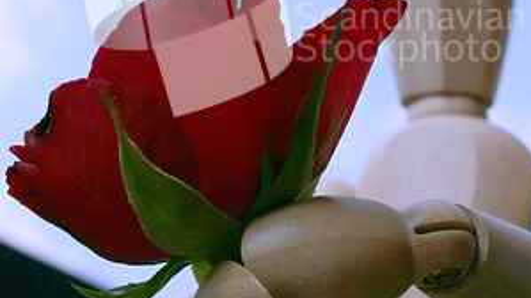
Figure out the length of the red rose @ (192, 137).
A. 0.110 meters
B. 0.021 meters
C. 0.064 meters
D. 0.037 meters
C. 0.064 meters
Give me a length estimate for the green sepal @ (299, 146).
A. 0.073 meters
B. 0.017 meters
C. 0.035 meters
C. 0.035 meters
How much is the width of the green sepal @ (299, 146) (m)?
0.008 meters
How far is the rose petal @ (93, 165) from the green sepal @ (299, 146)?
A. 0.057 meters
B. 0.030 meters
B. 0.030 meters
